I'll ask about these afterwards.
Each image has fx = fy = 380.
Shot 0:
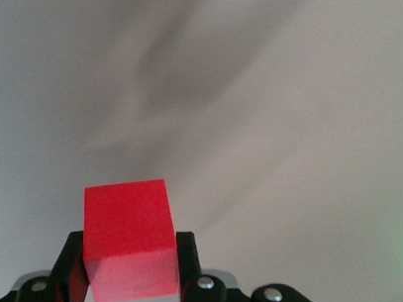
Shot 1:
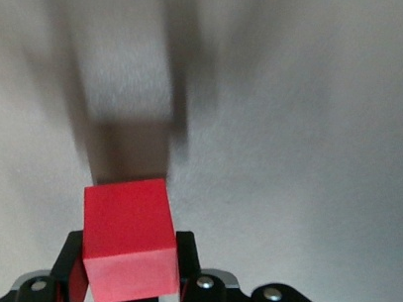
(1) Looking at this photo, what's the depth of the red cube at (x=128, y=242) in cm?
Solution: 14.3 centimeters
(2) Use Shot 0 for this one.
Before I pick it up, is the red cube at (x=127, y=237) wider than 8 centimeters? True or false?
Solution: false
